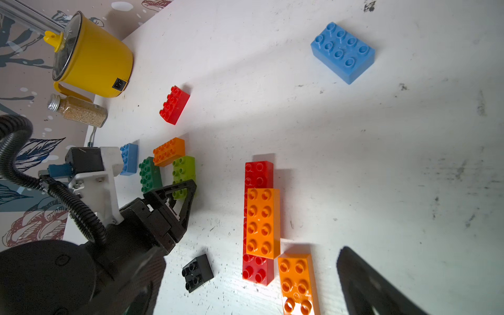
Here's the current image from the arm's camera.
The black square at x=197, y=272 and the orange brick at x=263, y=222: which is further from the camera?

black square

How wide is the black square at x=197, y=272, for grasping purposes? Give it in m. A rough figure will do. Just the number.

0.04

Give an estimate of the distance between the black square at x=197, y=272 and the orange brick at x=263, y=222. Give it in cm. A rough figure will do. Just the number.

13

